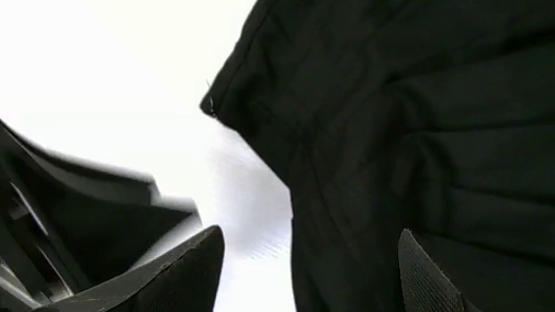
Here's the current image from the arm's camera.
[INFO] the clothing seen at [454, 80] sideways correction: 10 centimeters to the right
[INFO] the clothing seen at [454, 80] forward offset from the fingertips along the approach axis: 19 centimeters
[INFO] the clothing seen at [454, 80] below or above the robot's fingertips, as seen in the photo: above
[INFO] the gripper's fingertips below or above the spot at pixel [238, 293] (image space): above
